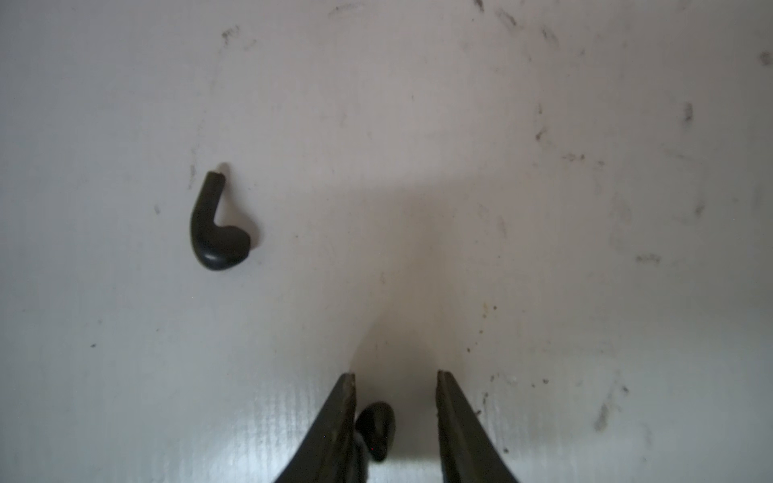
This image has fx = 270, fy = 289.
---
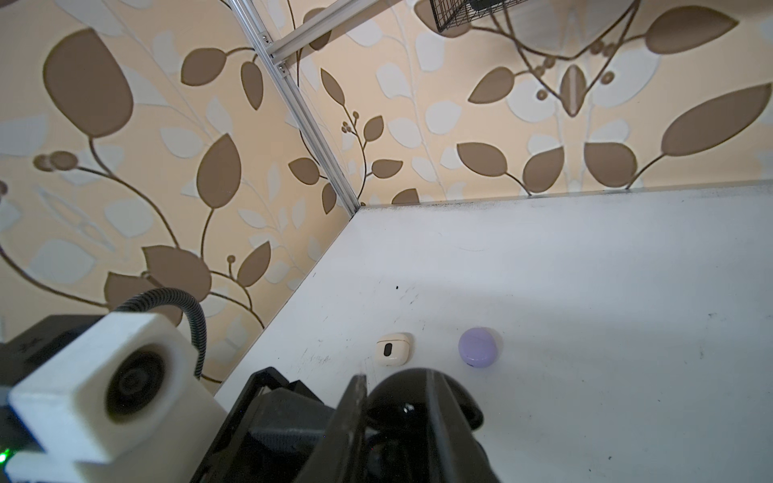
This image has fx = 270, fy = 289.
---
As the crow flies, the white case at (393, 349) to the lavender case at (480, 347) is 0.124m.
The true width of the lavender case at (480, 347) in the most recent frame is 0.049m.
